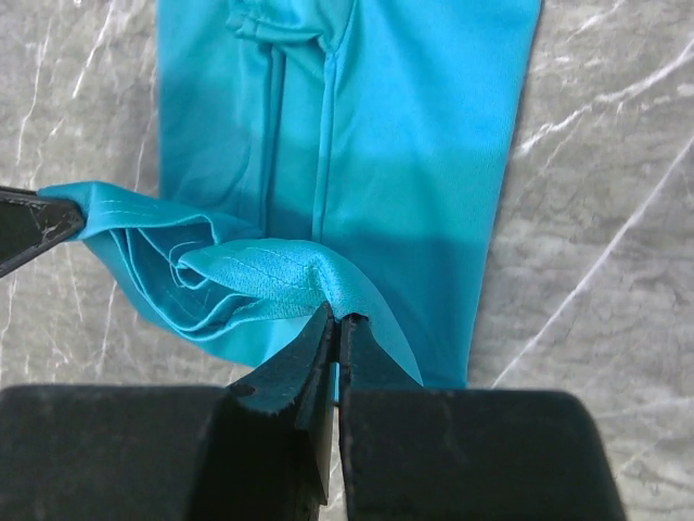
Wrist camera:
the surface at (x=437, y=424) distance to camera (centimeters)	3.2
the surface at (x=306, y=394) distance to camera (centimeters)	7.3
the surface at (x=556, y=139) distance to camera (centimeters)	20.0
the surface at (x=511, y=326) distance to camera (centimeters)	22.9
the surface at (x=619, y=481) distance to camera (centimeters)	22.4
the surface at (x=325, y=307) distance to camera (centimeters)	13.3
